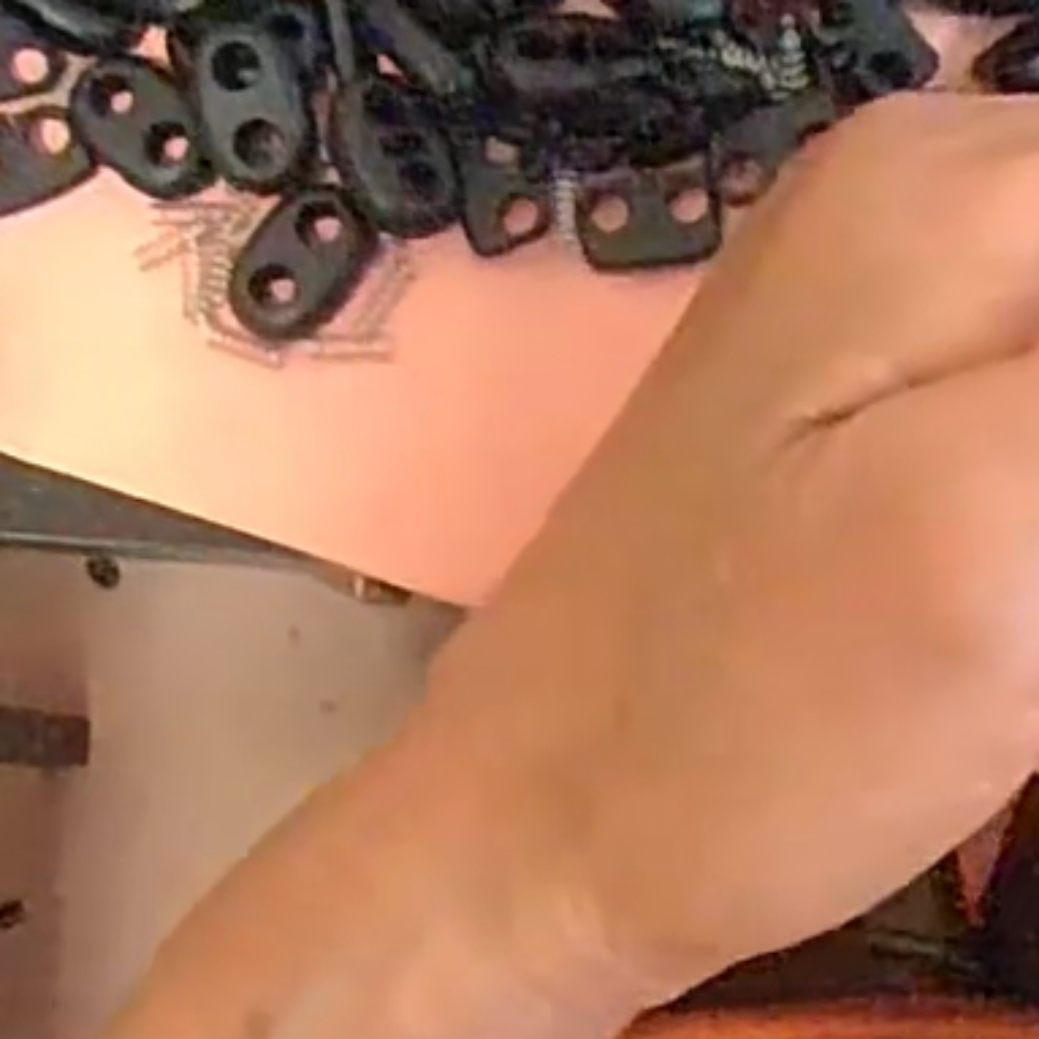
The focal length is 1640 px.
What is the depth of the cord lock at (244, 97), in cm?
21.5
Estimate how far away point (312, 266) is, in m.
0.213
